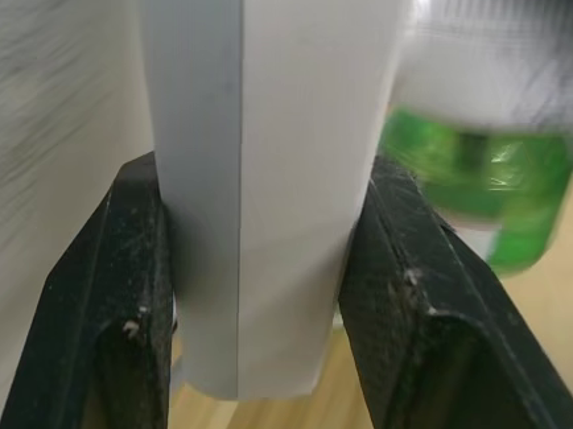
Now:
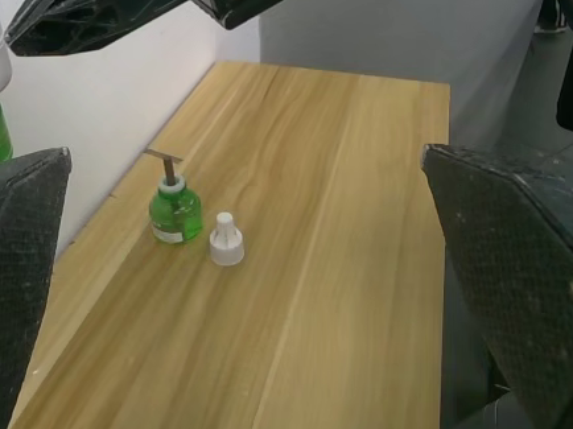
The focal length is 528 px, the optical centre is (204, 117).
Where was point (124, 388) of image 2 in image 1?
out of view
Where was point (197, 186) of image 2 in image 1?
hidden
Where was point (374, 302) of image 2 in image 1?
out of view
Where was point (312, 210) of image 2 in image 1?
hidden
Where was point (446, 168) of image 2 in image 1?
on the gripper
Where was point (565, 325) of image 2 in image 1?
on the gripper
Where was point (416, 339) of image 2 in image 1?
out of view
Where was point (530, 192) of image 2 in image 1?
on the gripper
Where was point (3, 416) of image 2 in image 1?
on the gripper
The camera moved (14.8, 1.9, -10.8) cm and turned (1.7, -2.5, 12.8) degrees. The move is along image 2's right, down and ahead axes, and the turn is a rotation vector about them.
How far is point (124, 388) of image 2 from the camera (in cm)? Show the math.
Match in image 1: out of view, so can't triangulate
Depth by eye ~ 32.7 cm
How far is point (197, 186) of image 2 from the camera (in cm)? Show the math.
Match in image 1: hidden, so can't triangulate
Depth by eye ~ 48.7 cm
